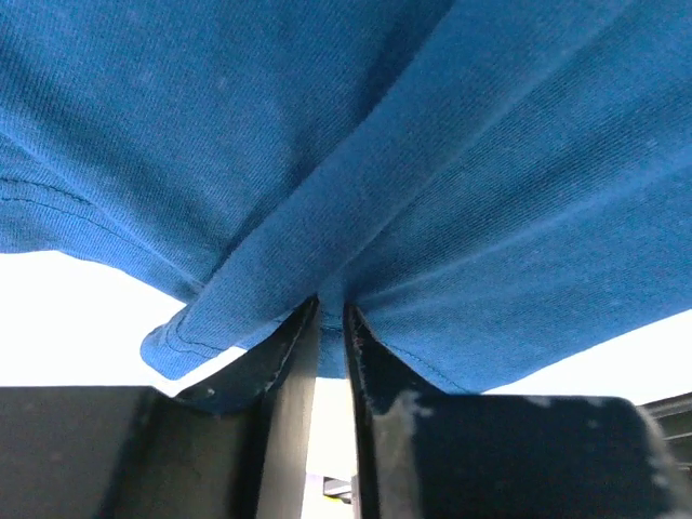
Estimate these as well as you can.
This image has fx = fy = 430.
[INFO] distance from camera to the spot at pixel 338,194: 99 mm.
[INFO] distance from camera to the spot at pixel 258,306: 122 mm.
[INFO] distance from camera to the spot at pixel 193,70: 86 mm.
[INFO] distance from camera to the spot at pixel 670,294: 119 mm.
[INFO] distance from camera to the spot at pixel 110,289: 156 mm.
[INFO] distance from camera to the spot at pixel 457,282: 127 mm.
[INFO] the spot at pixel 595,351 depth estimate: 153 mm.
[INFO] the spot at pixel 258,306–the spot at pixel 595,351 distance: 122 mm.
